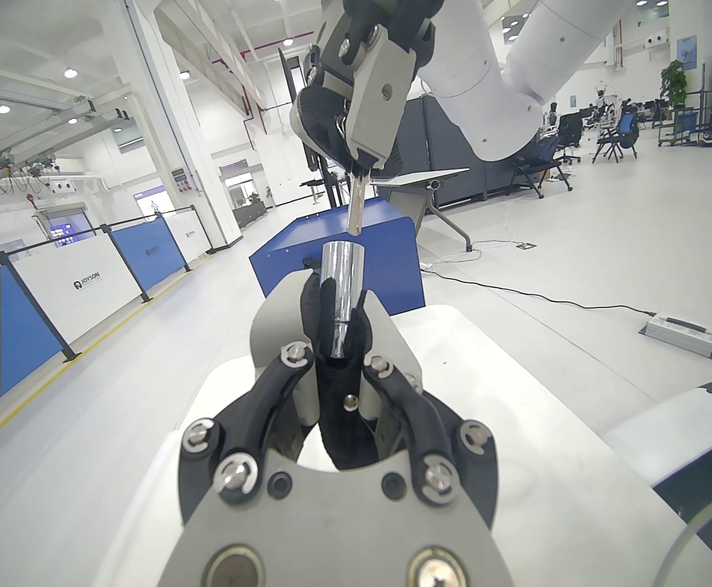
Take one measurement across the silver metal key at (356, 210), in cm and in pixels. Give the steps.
Real size ≈ 2.9 cm
Edges: (353, 235), (361, 175)
Apparent size = √((361 − 353)² + (235 − 175)²) = 61 px
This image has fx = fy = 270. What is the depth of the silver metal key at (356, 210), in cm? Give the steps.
Distance from the camera = focal length × real size / apparent size = 270 × 2.9 / 61 = 12.8 cm
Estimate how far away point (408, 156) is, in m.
3.77
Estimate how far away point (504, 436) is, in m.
0.32
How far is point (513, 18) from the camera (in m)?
4.80
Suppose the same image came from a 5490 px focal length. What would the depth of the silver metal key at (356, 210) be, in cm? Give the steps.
Distance from the camera = focal length × real size / apparent size = 5490 × 2.9 / 61 = 261.0 cm
